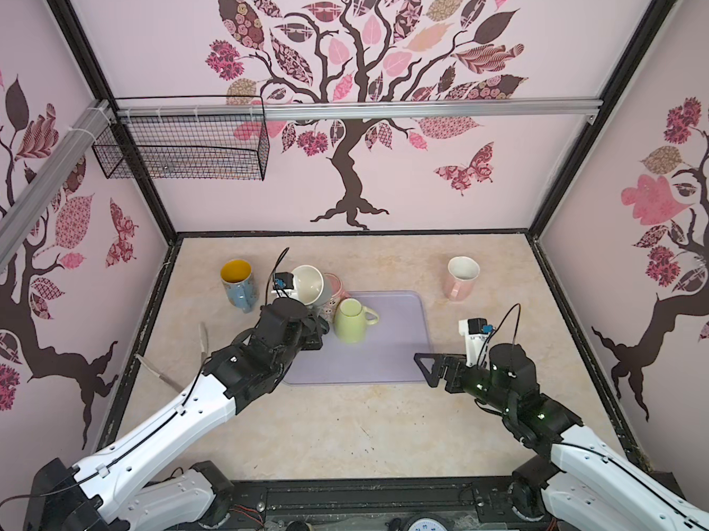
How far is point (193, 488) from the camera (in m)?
0.613
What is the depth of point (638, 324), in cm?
83.8
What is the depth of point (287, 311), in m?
0.571
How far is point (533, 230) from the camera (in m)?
1.246
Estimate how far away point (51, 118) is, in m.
0.758
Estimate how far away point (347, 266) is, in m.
1.156
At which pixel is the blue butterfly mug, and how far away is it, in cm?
(240, 286), 98.4 cm
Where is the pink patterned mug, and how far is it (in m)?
(458, 281), 0.987 m
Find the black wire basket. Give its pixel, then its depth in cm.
(189, 138), 96.4 cm
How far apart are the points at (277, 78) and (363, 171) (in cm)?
35.0
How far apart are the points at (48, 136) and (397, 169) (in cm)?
83.0
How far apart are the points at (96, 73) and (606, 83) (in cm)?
117.3
